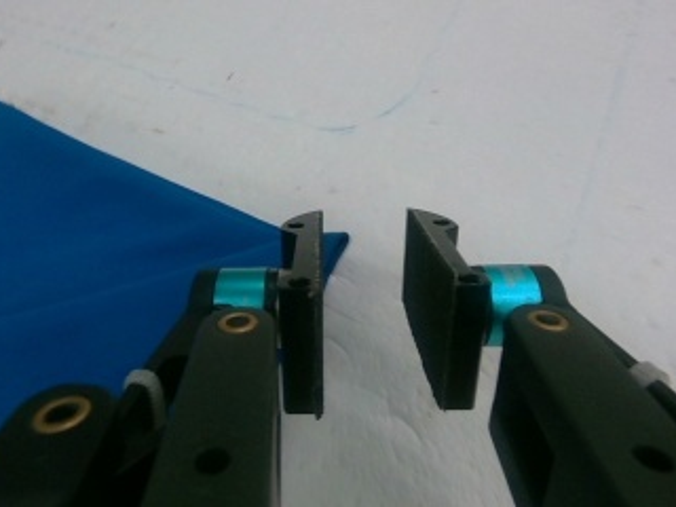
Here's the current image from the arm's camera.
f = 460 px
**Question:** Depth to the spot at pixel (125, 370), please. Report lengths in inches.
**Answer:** 5 in

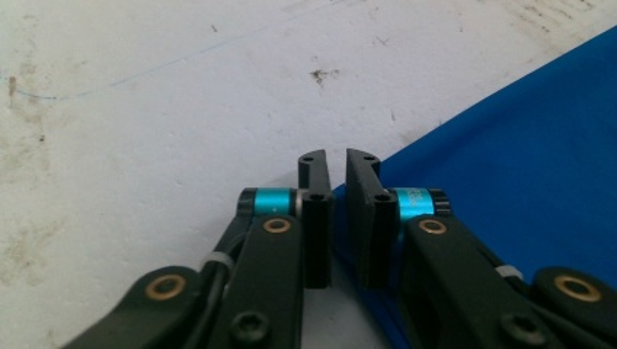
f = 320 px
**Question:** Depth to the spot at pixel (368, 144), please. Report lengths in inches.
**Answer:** 5 in

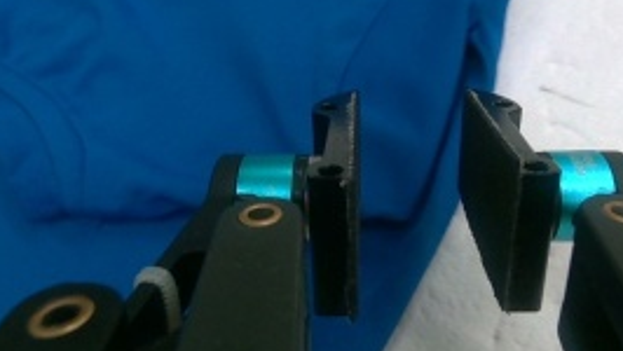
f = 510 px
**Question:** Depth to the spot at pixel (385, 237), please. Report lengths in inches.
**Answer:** 5 in

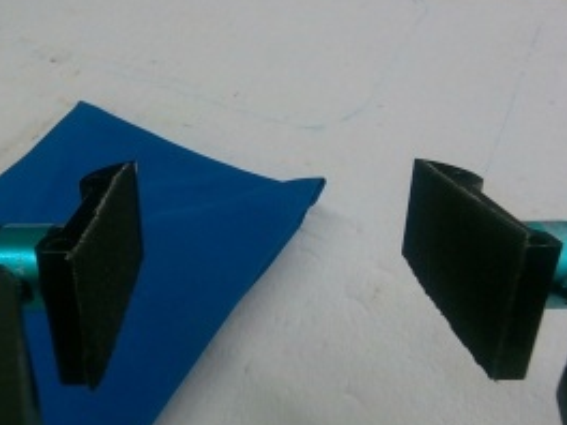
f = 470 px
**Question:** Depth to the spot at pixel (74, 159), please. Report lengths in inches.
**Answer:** 10 in

